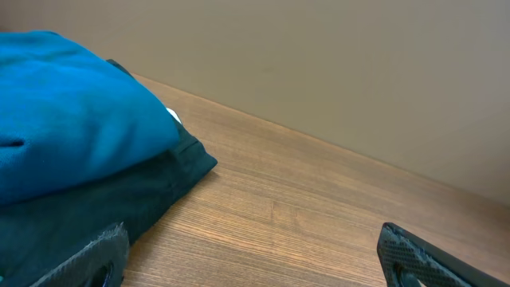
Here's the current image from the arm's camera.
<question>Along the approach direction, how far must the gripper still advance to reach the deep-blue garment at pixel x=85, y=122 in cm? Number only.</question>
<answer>11.7</answer>
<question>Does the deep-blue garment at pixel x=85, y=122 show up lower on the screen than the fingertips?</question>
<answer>no</answer>
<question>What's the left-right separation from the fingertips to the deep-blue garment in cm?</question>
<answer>13.3 to the left</answer>
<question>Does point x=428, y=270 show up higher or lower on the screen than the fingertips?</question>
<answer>lower</answer>
